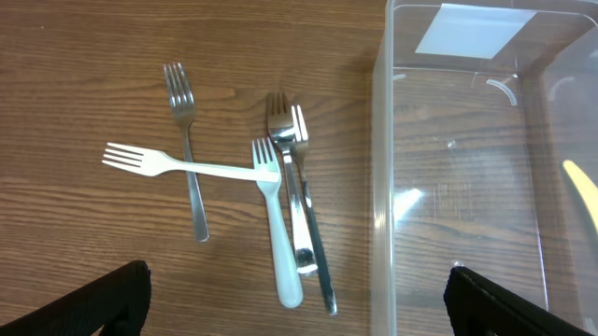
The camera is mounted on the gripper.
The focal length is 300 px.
Input: How far in front of the end effector tip, along its axis, is the white plastic fork near (144, 161)? Give it in inches. A rough figure will do.
Output: 8 inches along the approach axis.
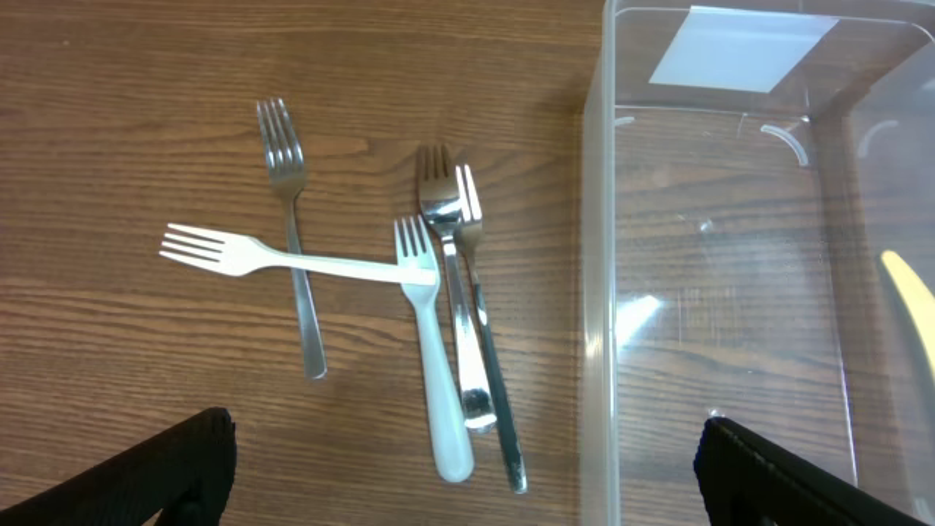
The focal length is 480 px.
Input: How far in front of the end effector tip, along its axis, is the container near (757, 146)? Give it in inches. A rough figure will do.
Output: 10 inches along the approach axis.
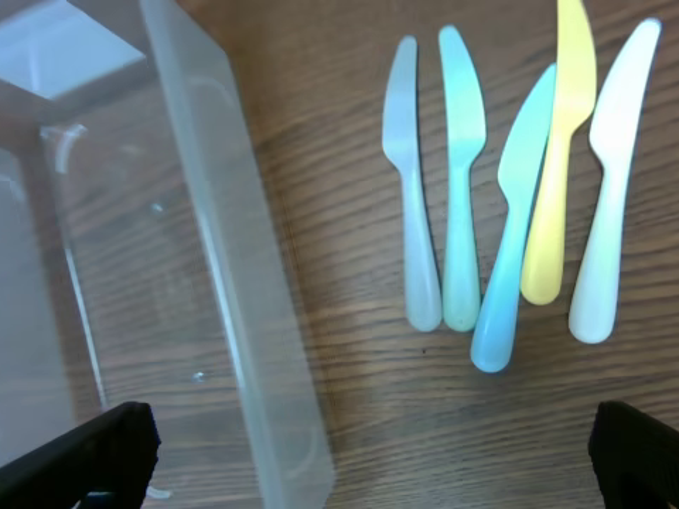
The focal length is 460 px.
Input: How far in front of the end effector tip, along its axis, is the yellow knife near (575, 86)? Give it in inches. A rough figure will do.
Output: 8 inches along the approach axis.
